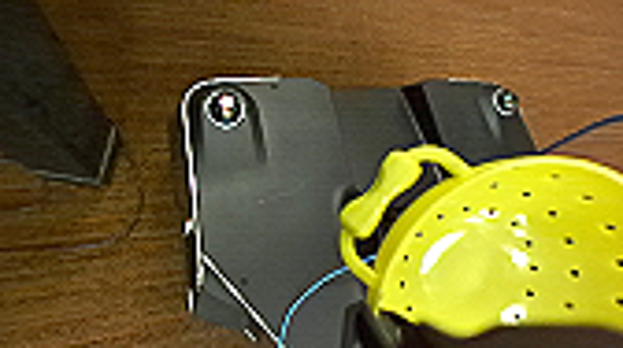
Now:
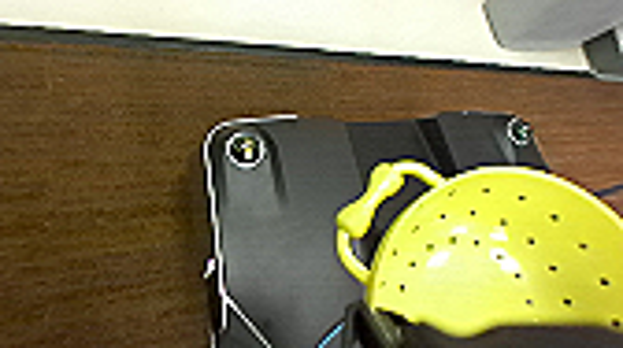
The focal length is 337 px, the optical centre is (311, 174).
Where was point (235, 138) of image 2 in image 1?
[213, 97]
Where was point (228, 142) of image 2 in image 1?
[205, 101]
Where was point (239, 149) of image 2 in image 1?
[217, 108]
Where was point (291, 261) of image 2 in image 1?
[270, 221]
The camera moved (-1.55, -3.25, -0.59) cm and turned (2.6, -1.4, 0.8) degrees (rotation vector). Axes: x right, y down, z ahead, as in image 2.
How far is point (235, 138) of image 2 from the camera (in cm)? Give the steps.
Same point in image 1: (213, 97)
Lens distortion: small
With the camera's turn undone = (213, 97) rotated by (-2.6, 1.4, -0.8) degrees = (222, 115)
Disparity in y = 115 − 138 = -23 px
Pixels from centre = 115 − 174 = -59 px
Depth = (focal length × move down − pixels from centre × move ahead) ÷ disparity = (337 × (-3.25) − (-59) × (-0.59)) ÷ (-23) = (-1095.25 − 34.81) ÷ (-23) = -1130.06 ÷ (-23) = 49.1 cm
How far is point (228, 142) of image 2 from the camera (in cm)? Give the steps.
Same point in image 1: (205, 101)
Lens distortion: small
With the camera's turn undone = (205, 101) rotated by (-2.6, 1.4, -0.8) degrees = (214, 119)
Disparity in y = 119 − 142 = -23 px
Pixels from centre = 119 − 174 = -55 px
Depth = (focal length × move down − pixels from centre × move ahead) ÷ disparity = (337 × (-3.25) − (-55) × (-0.59)) ÷ (-23) = (-1095.25 − 32.45) ÷ (-23) = -1127.7 ÷ (-23) = 49.0 cm
